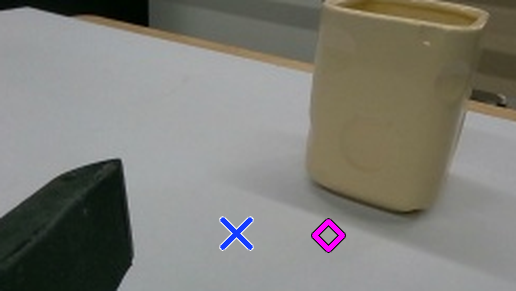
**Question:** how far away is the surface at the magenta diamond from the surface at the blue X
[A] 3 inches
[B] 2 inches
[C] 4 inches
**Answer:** B

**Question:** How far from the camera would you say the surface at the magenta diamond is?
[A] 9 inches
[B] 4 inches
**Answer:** A

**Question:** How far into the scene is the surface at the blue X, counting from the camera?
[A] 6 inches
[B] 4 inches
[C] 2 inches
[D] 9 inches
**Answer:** D

